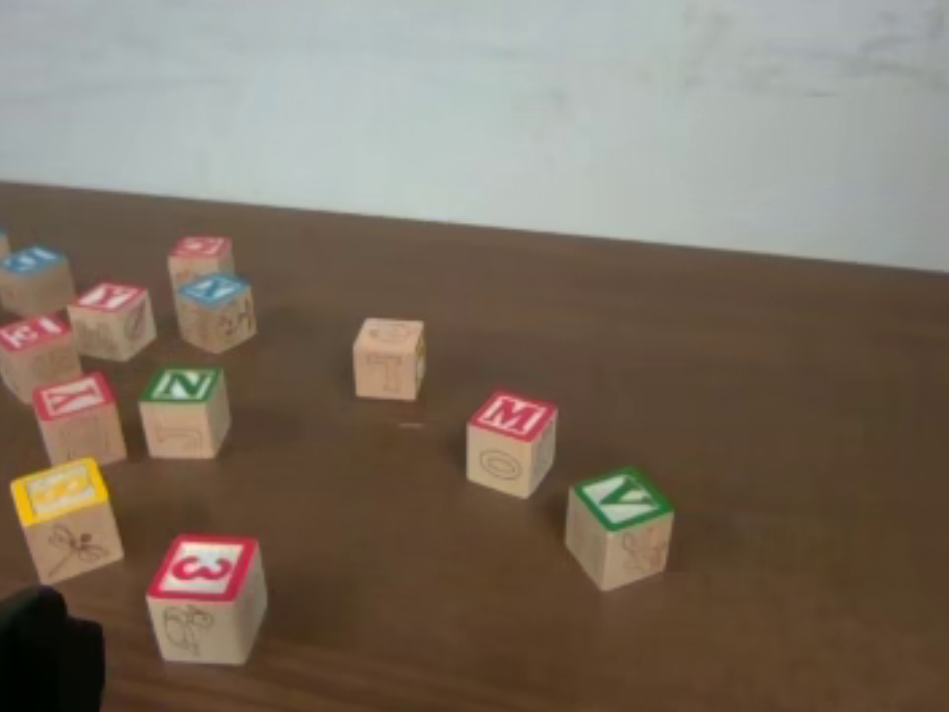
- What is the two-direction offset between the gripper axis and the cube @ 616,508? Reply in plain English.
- Aligning the claw with the cube @ 616,508 in the gripper's frame takes 4.0cm right and 12.9cm down.
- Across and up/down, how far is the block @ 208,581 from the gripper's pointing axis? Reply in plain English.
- To center the block @ 208,581 on the tool axis, the gripper moves 10.0cm left and 12.9cm down.
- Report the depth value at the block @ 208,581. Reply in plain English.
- The block @ 208,581 lies at roughly 29.1cm from the camera.
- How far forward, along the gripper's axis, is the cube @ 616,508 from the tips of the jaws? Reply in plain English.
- The gripper's remaining advance to be level with the cube @ 616,508 is 19.9cm.
